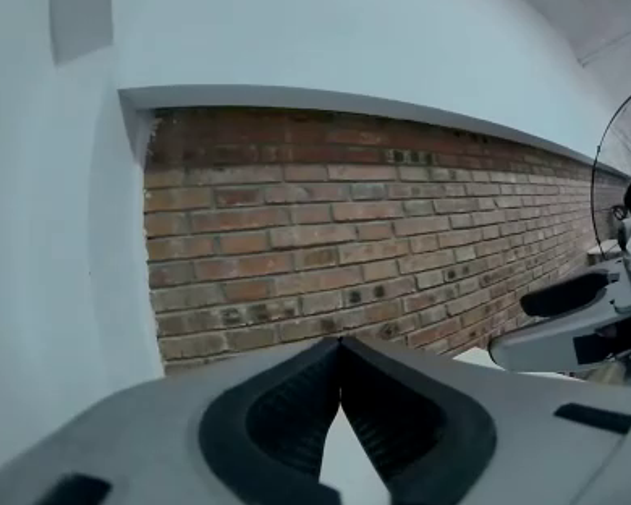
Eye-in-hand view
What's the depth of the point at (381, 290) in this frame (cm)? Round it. Approximately 69 centimeters.
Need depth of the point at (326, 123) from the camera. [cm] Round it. Approximately 66 centimeters.
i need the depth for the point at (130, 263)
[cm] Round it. Approximately 47 centimeters.
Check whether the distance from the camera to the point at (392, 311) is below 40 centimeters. Nope.
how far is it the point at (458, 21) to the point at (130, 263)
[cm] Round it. Approximately 144 centimeters.
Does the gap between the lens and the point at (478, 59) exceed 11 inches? Yep.
